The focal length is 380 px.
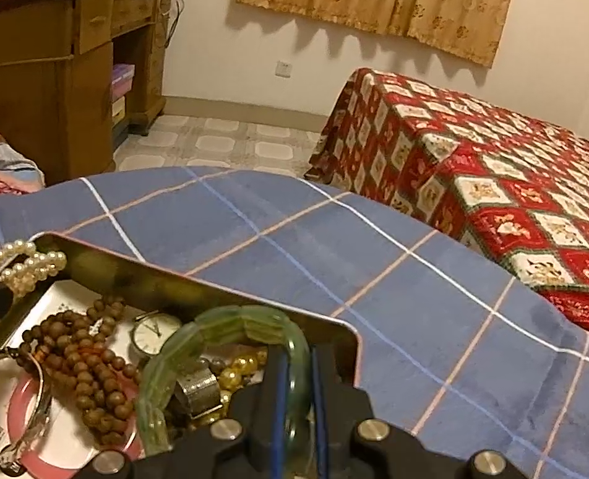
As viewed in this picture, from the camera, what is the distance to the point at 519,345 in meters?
0.252

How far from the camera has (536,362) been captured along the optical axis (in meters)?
0.238

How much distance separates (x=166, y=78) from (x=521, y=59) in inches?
86.97

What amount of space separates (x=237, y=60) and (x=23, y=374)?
212.4 centimetres

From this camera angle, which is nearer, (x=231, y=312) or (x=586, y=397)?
(x=231, y=312)

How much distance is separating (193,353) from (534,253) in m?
0.431

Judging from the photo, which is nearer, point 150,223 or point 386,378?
point 386,378

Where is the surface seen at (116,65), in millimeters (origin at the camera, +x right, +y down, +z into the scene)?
(-790, -786, 1431)

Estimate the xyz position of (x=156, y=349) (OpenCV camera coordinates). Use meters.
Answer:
(-0.075, 0.059, 0.191)

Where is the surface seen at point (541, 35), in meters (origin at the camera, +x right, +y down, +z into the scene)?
(1.580, -1.341, 1.799)

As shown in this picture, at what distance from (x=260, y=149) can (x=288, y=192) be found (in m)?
1.621

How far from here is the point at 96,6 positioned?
844 millimetres

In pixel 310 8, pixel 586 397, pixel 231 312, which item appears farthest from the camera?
pixel 310 8

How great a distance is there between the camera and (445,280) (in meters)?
0.302

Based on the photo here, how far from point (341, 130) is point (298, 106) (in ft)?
3.070

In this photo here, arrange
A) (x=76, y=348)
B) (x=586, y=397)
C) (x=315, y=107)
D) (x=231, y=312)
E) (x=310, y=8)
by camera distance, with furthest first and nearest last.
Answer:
(x=315, y=107), (x=310, y=8), (x=586, y=397), (x=76, y=348), (x=231, y=312)

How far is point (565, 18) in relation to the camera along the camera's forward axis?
1.695 m

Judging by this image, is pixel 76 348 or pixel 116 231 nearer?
pixel 76 348

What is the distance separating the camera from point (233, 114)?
2.151 meters

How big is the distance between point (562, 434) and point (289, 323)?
0.222m

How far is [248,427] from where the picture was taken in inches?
2.86

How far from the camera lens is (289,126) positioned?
222.0 cm

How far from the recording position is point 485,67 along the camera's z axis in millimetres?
1955
